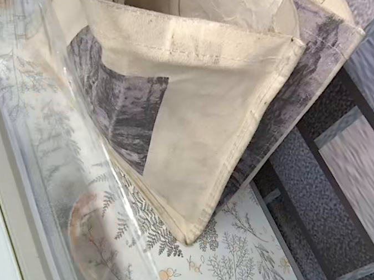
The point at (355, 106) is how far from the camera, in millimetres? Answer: 486 mm
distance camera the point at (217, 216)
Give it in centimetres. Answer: 53.6 cm
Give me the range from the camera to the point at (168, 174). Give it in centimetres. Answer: 42.4 cm
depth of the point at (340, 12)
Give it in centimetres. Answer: 34.6 cm
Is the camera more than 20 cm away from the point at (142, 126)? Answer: yep
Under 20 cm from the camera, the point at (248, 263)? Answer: nope
